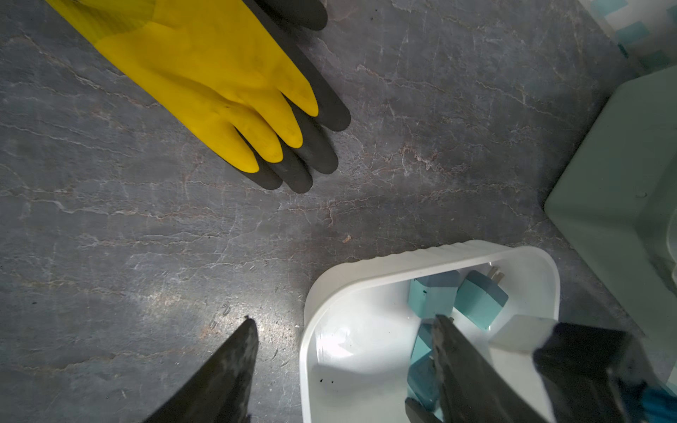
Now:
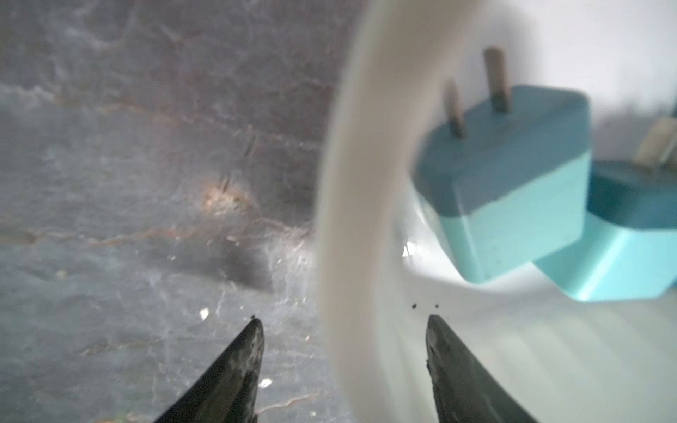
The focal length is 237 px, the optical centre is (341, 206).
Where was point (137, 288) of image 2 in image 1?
[152, 383]
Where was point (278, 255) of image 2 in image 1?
hidden
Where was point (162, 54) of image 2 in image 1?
[201, 284]
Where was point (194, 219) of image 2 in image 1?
[194, 343]
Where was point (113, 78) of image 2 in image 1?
[180, 291]
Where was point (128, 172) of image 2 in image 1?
[172, 324]
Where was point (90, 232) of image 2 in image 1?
[142, 352]
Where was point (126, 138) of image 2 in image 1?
[177, 311]
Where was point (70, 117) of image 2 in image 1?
[158, 305]
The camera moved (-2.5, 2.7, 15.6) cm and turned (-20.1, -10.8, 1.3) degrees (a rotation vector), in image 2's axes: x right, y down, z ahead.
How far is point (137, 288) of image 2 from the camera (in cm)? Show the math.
Match in image 1: (152, 383)
Lens distortion: small, but non-square pixels can throw off triangulation
Depth: about 9.8 cm
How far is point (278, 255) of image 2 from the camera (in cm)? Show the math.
Match in image 1: hidden, so can't triangulate
Depth: about 9.8 cm
